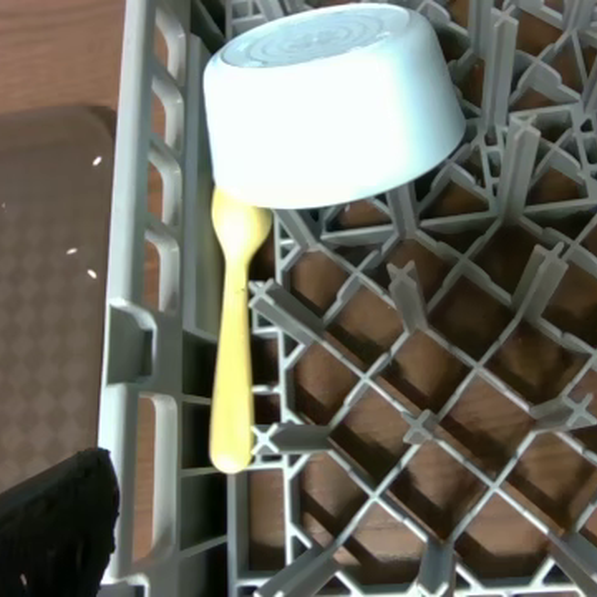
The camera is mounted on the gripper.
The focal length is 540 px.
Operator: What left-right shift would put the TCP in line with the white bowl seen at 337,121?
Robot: Approximately 0.5 inches left.
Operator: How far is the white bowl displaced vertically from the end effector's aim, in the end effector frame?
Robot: 1.9 inches up in the wrist view.
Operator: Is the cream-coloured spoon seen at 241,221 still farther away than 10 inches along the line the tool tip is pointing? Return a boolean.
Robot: false
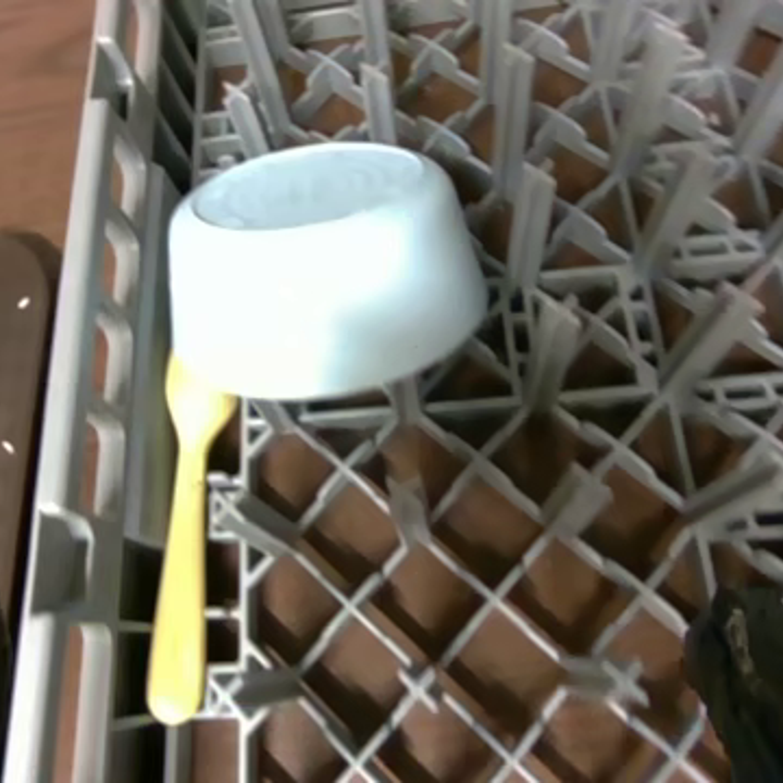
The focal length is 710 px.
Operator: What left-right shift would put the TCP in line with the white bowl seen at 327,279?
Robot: Approximately 0.2 inches left.
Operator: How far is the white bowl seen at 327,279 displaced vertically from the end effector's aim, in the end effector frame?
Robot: 0.5 inches up in the wrist view.
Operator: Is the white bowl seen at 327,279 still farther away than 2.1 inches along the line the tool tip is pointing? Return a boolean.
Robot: true
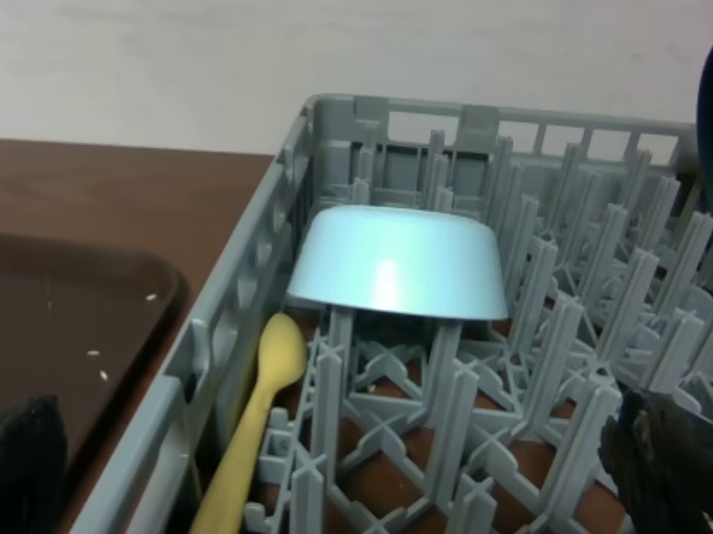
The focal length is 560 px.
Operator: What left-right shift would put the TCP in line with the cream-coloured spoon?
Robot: Approximately 1.0 inches left.
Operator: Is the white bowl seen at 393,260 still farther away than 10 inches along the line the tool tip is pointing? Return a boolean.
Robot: false
